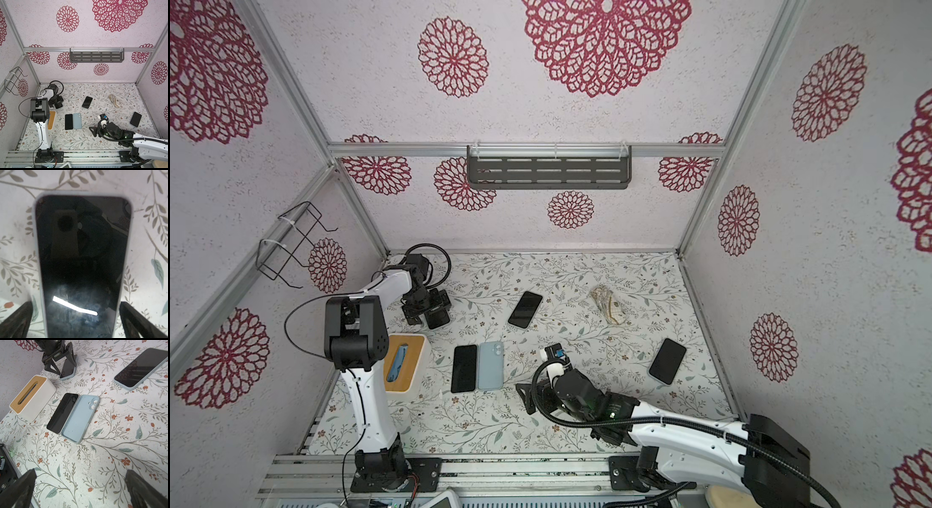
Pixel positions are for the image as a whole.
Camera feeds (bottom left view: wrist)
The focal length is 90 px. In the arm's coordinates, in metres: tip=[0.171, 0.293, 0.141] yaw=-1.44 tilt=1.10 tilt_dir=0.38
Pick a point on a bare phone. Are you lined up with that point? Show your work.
Bare phone: pixel (62, 412)
Spot straight below the gripper: (108, 482)
Error right in the image ≈ -0.125 m
Error up in the image ≈ 0.194 m
Image right, in the arm's axes = (cos(yaw), sin(yaw)) = (cos(-1.44), sin(-1.44)) = (0.130, -0.991)
Image up, in the arm's axes = (-sin(yaw), cos(yaw)) = (0.991, 0.130)
Move = error right * image right + error up * image up = -0.125 * (0.130, -0.991) + 0.194 * (0.991, 0.130) = (0.176, 0.149) m
Target = tip + move = (0.171, 0.293) + (0.176, 0.149) = (0.347, 0.442) m
Length of the move = sqrt(0.176^2 + 0.149^2) = 0.231 m
Lined up (within 0.02 m)? 0.231 >= 0.02, so no
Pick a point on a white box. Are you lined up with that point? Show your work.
White box: pixel (35, 403)
Spot straight below the gripper: (108, 482)
Error right in the image ≈ -0.235 m
Error up in the image ≈ 0.247 m
Image right, in the arm's axes = (cos(yaw), sin(yaw)) = (cos(-1.44), sin(-1.44)) = (0.130, -0.991)
Image up, in the arm's axes = (-sin(yaw), cos(yaw)) = (0.991, 0.130)
Move = error right * image right + error up * image up = -0.235 * (0.130, -0.991) + 0.247 * (0.991, 0.130) = (0.214, 0.265) m
Target = tip + move = (0.171, 0.293) + (0.214, 0.265) = (0.385, 0.558) m
Length of the move = sqrt(0.214^2 + 0.265^2) = 0.341 m
Lined up (within 0.02 m)? 0.341 >= 0.02, so no
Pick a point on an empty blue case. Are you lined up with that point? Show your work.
Empty blue case: pixel (79, 418)
Spot straight below the gripper: (108, 482)
Error right in the image ≈ -0.065 m
Error up in the image ≈ 0.160 m
Image right, in the arm's axes = (cos(yaw), sin(yaw)) = (cos(-1.44), sin(-1.44)) = (0.130, -0.991)
Image up, in the arm's axes = (-sin(yaw), cos(yaw)) = (0.991, 0.130)
Move = error right * image right + error up * image up = -0.065 * (0.130, -0.991) + 0.160 * (0.991, 0.130) = (0.150, 0.085) m
Target = tip + move = (0.171, 0.293) + (0.150, 0.085) = (0.321, 0.378) m
Length of the move = sqrt(0.150^2 + 0.085^2) = 0.172 m
Lined up (within 0.02 m)? 0.172 >= 0.02, so no
